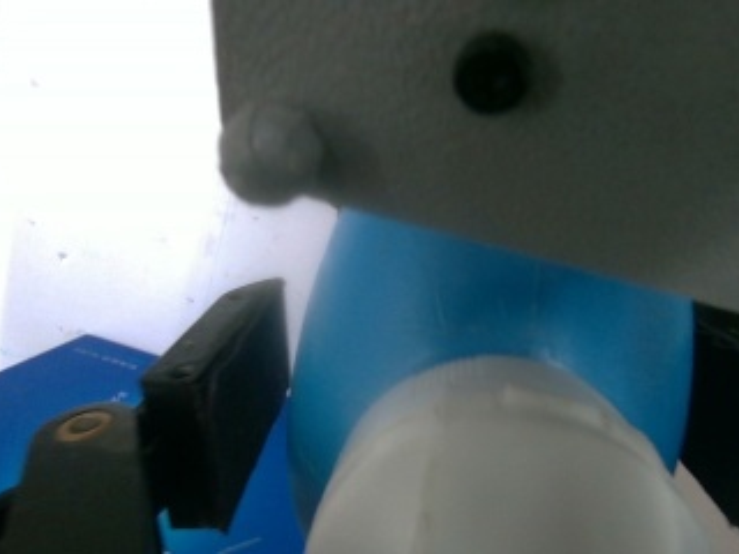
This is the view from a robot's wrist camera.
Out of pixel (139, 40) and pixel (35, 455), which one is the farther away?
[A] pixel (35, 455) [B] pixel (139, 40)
[B]
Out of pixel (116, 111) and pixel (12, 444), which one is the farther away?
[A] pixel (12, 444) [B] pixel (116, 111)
[B]
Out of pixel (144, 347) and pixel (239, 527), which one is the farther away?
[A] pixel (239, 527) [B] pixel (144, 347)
[B]
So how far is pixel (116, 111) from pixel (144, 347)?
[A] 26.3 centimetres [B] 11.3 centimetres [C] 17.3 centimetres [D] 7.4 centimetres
[C]
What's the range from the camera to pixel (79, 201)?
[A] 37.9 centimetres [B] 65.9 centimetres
[A]
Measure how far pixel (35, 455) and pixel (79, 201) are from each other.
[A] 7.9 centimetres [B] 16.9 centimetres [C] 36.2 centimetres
[C]
